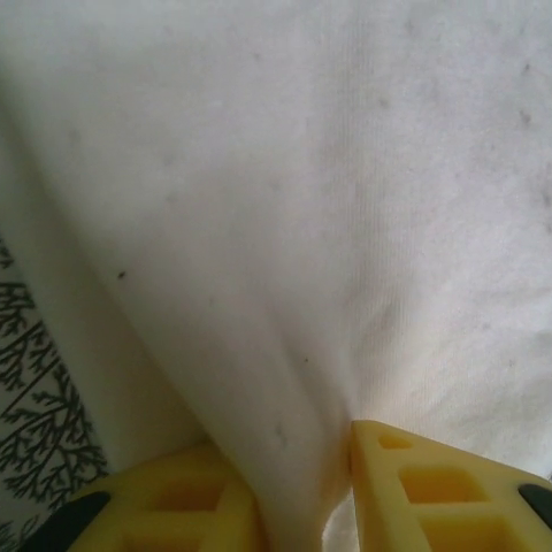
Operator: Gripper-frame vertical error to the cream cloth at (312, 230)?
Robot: 43 millimetres up
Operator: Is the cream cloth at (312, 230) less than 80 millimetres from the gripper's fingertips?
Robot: yep
